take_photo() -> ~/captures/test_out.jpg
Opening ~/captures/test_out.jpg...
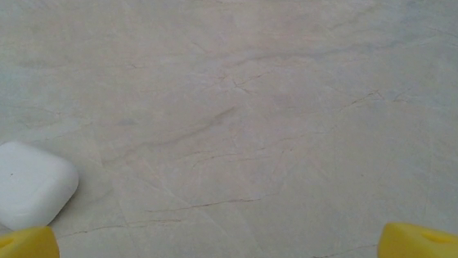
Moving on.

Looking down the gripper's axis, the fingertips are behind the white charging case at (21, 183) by 7.2cm.
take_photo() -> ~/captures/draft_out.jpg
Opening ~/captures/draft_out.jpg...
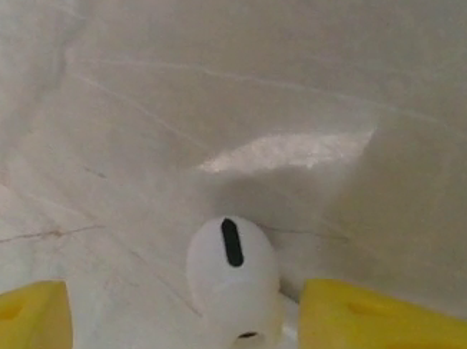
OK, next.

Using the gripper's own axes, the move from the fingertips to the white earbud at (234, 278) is 0.8cm to the right, 0.7cm up and 0.0cm forward.
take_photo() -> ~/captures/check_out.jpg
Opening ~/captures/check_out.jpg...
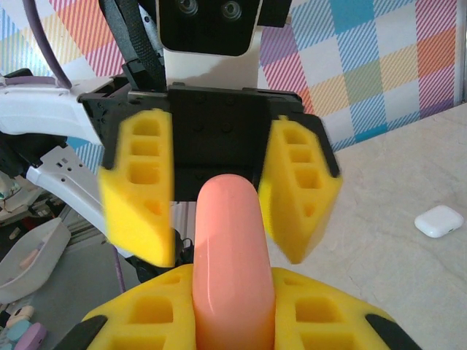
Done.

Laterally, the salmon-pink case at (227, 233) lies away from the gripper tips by 0.2cm to the left.
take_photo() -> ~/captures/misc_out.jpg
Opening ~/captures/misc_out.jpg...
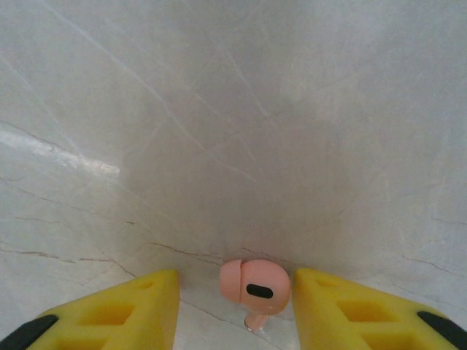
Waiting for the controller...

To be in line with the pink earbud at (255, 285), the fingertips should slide 0.6cm to the right.
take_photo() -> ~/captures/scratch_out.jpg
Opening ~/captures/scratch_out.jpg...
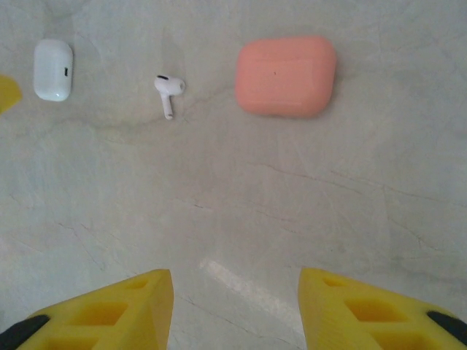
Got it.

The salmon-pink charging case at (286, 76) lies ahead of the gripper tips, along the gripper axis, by 10.1cm.
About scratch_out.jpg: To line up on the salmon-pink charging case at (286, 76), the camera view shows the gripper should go up.
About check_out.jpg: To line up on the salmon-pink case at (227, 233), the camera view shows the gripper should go up.
